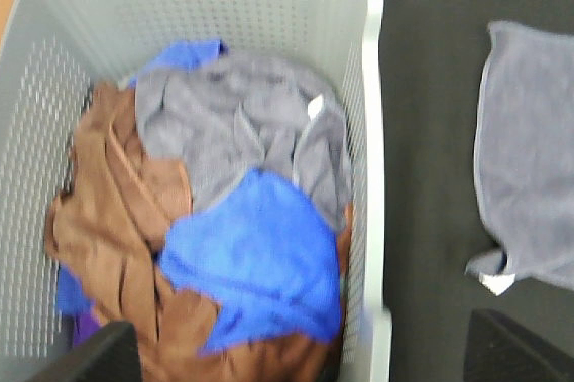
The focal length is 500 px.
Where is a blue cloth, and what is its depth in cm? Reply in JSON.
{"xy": [257, 252], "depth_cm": 40.5}
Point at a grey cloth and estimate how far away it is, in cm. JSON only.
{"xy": [246, 111], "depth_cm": 45.0}
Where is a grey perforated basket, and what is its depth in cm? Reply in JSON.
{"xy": [63, 44], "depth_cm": 41.9}
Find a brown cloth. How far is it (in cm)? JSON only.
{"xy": [108, 224], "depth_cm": 41.0}
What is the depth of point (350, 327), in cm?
38.4
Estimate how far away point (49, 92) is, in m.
0.405
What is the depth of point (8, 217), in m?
0.359
